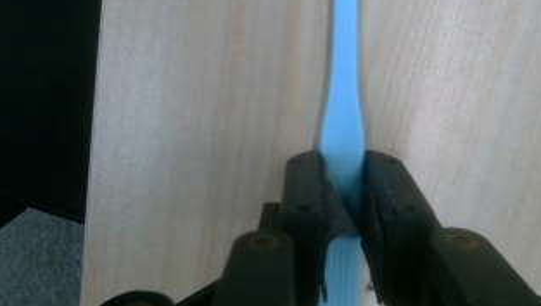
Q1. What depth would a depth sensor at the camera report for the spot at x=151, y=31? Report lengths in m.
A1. Approximately 0.126 metres.

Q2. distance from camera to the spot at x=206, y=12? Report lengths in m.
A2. Approximately 0.123 metres.

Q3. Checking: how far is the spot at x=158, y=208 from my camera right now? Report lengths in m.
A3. Approximately 0.141 metres.

